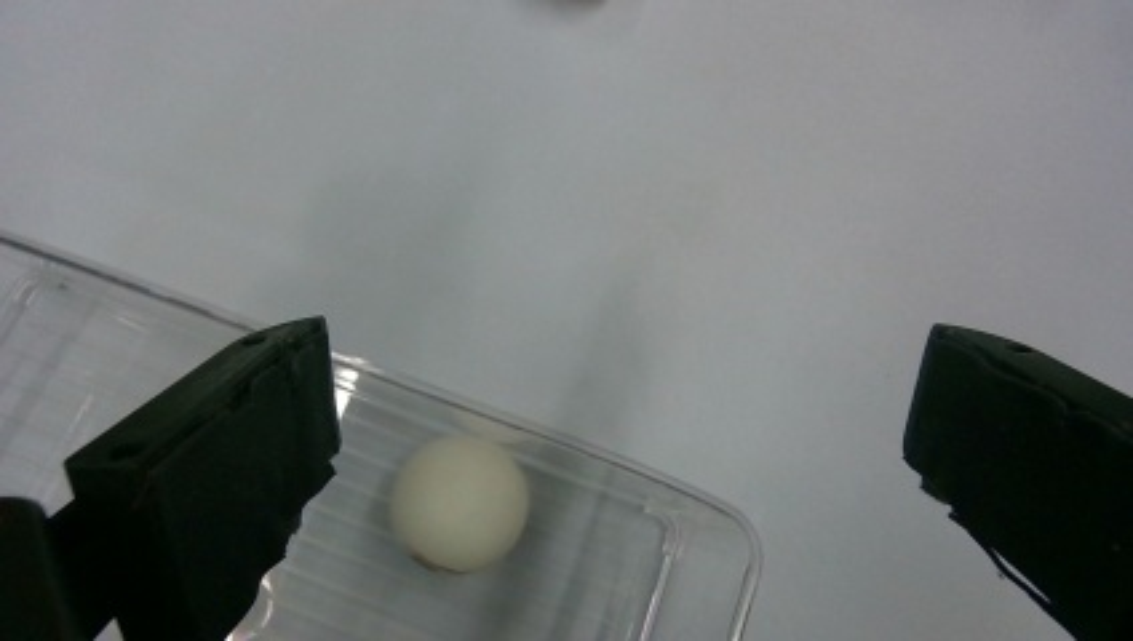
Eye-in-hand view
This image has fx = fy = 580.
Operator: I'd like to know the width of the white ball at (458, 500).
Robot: roughly 4 centimetres
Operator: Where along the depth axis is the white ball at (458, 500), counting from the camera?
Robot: The white ball at (458, 500) sits about 17 centimetres away.
